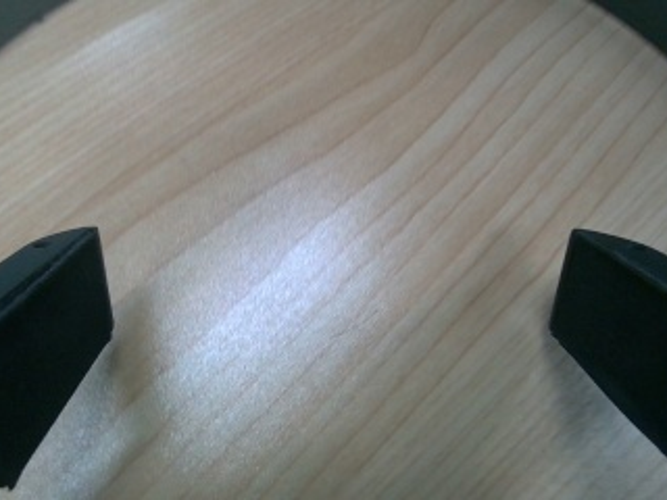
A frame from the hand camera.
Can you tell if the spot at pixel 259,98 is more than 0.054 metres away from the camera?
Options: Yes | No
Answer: Yes
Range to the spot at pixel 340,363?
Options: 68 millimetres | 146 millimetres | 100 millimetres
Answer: 100 millimetres
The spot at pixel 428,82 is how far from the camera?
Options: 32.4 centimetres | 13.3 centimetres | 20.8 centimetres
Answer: 13.3 centimetres
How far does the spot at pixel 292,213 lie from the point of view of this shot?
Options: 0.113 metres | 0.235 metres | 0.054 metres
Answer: 0.113 metres
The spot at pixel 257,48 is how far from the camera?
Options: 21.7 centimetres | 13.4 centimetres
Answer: 13.4 centimetres
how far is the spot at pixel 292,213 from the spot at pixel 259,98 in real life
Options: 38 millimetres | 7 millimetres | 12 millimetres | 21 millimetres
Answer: 38 millimetres
